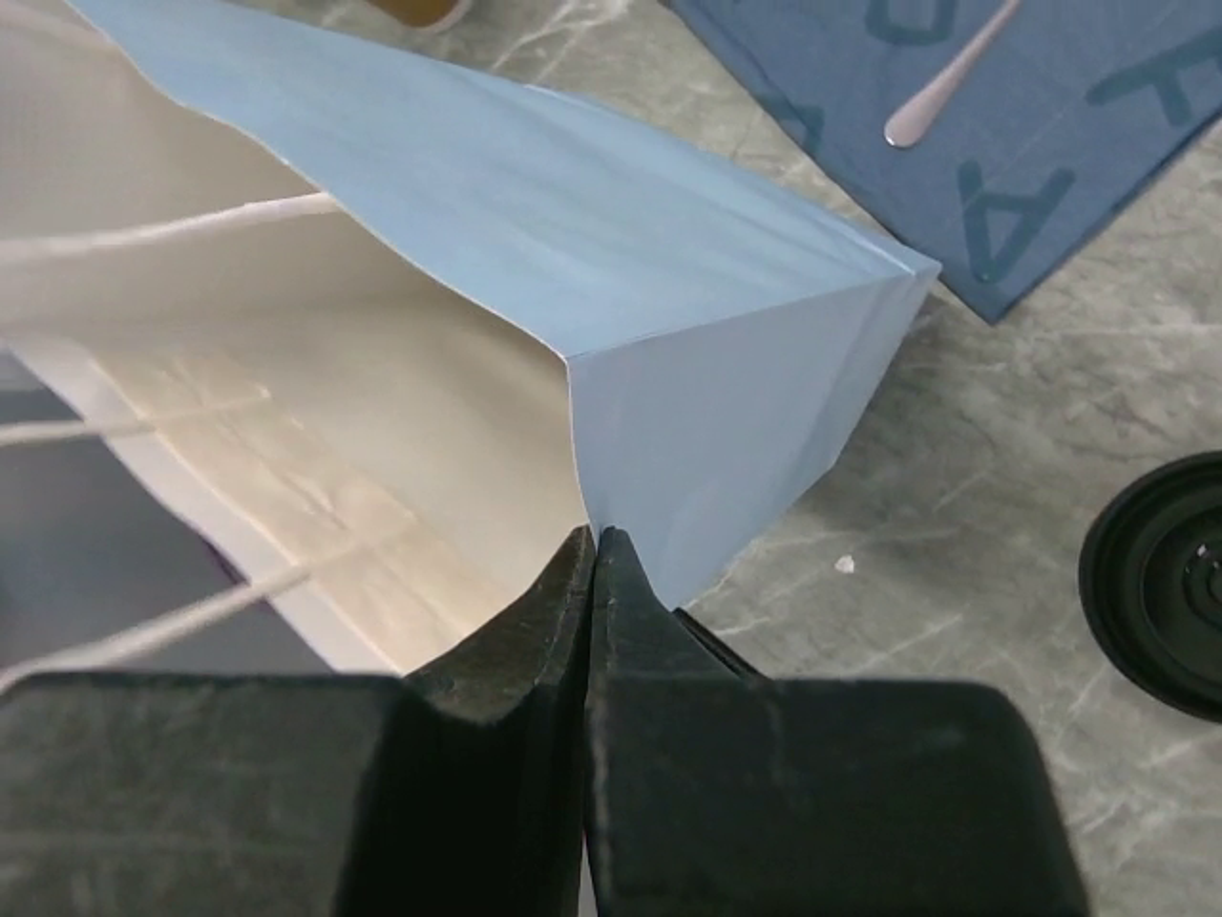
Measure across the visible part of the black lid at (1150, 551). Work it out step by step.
True size ~ 7.1 cm
Opposite edges: (1150, 474), (1150, 692)
Size in pixels = 692 - 474 = 218 px
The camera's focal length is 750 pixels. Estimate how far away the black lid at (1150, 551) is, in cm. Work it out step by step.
Distance from the camera = focal length * true size / size in pixels = 750 * 7.1 / 218 = 24.4 cm
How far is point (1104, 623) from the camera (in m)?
0.250
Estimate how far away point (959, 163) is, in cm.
35.7
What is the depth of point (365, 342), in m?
0.277
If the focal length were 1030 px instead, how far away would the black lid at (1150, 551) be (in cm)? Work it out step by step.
Distance from the camera = focal length * true size / size in pixels = 1030 * 7.1 / 218 = 33.5 cm
